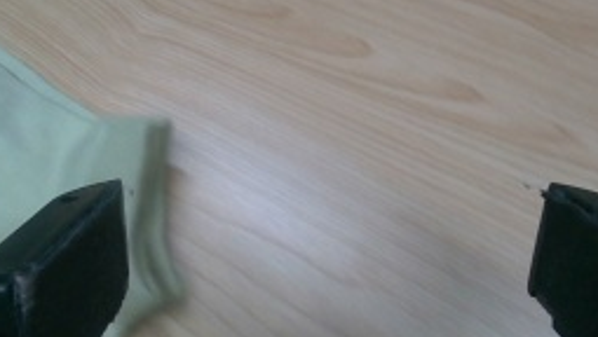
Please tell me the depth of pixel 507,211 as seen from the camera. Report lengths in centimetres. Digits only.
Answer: 17.7
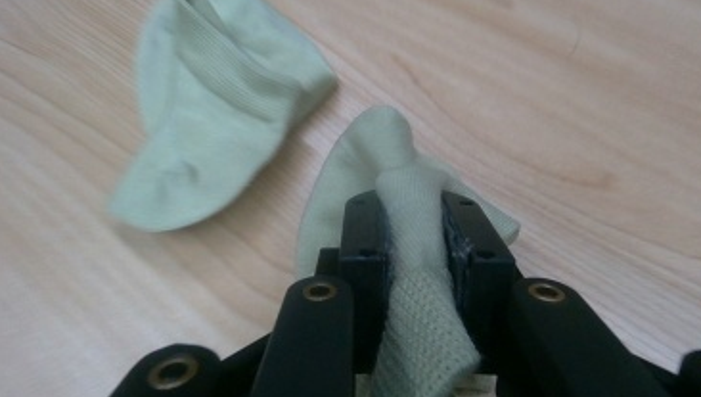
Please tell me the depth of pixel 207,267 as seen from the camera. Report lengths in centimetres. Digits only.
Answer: 14.2
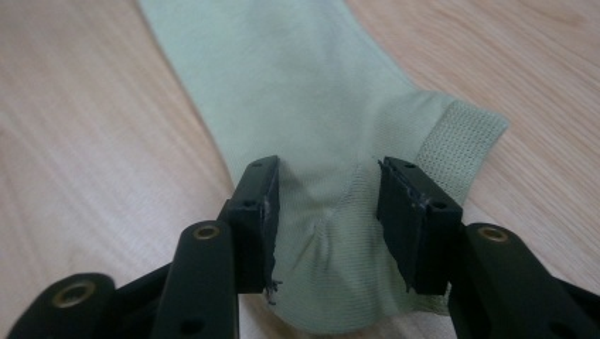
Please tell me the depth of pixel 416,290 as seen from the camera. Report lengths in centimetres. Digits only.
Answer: 7.2
